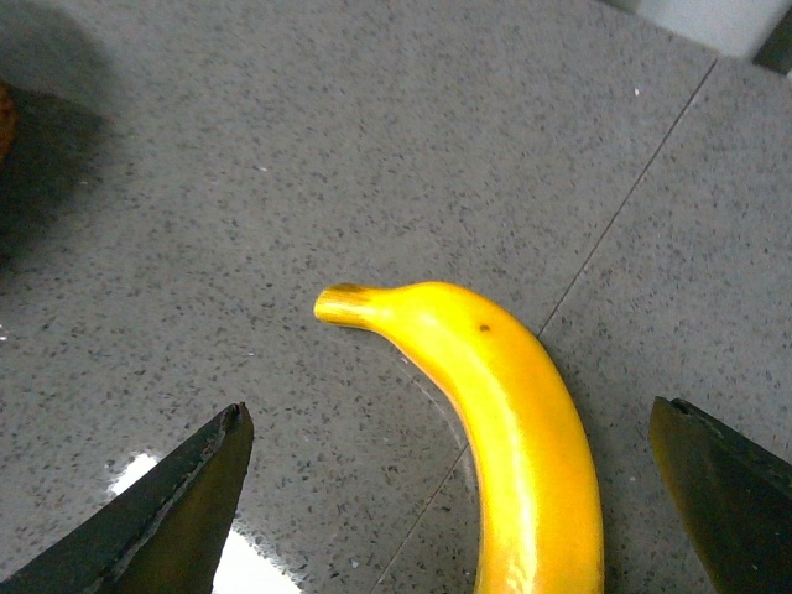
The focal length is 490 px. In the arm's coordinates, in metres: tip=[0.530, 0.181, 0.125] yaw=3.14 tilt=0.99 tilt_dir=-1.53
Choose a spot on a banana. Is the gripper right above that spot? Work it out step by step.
Banana: pixel (540, 541)
Spot straight below the gripper: (431, 475)
Gap right in the image: about 0.030 m
Gap up in the image: about -0.022 m
Image right, in the arm's axes = (cos(yaw), sin(yaw)) = (cos(3.14), sin(3.14)) = (-1.000, 0.002)
Image up, in the arm's axes = (-sin(yaw), cos(yaw)) = (-0.002, -1.000)
Move = gap right * image right + gap up * image up = 0.030 * (-1.000, 0.002) + (-0.022) * (-0.002, -1.000) = (-0.030, 0.022) m
Goal = tip + move = (0.530, 0.181) + (-0.030, 0.022) = (0.500, 0.203) m
Length of the move = sqrt((-0.030)^2 + 0.022^2) = 0.037 m
Lined up (within 0.02 m)? 0.037 >= 0.02, so no
